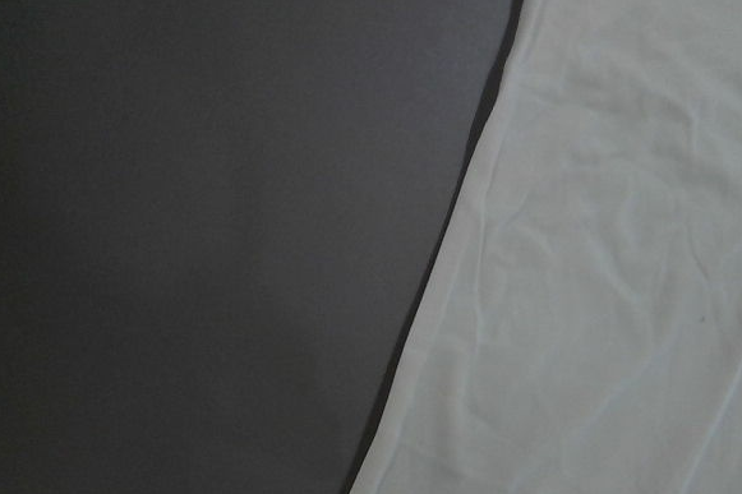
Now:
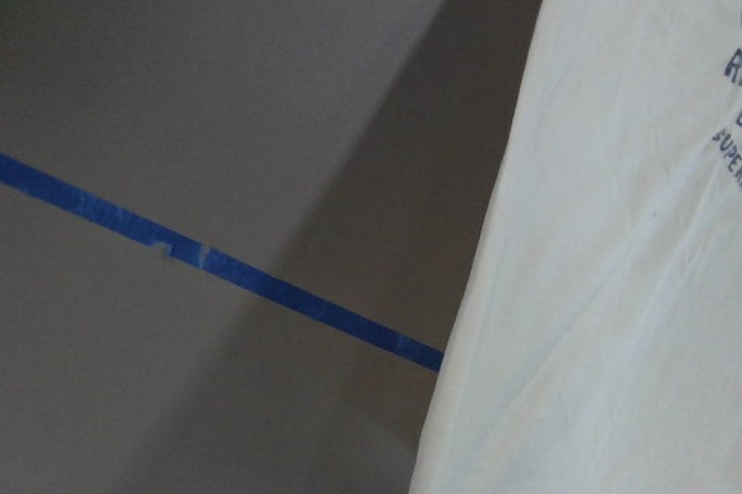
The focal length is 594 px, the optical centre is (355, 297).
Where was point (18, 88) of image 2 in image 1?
out of view
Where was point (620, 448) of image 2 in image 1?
out of view
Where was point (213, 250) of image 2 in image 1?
out of view
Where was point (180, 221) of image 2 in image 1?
out of view
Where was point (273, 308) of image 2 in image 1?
out of view
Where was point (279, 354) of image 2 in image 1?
out of view
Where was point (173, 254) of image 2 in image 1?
out of view
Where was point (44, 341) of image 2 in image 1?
out of view
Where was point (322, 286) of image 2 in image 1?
out of view
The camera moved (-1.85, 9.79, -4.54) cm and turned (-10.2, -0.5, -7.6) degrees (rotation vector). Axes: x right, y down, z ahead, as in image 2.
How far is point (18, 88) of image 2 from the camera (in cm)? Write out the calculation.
In image 1: out of view, so can't triangulate
Estimated depth ~ 22.2 cm
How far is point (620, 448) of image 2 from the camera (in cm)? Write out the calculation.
In image 1: out of view, so can't triangulate
Estimated depth ~ 29.3 cm
